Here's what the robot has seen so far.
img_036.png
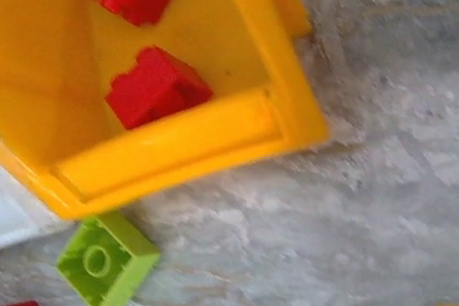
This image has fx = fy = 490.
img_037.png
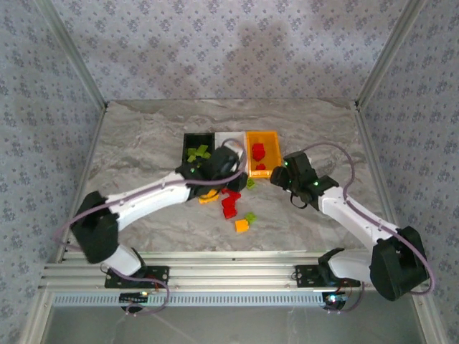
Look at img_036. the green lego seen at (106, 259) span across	0.038 m
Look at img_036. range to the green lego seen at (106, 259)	0.214 m
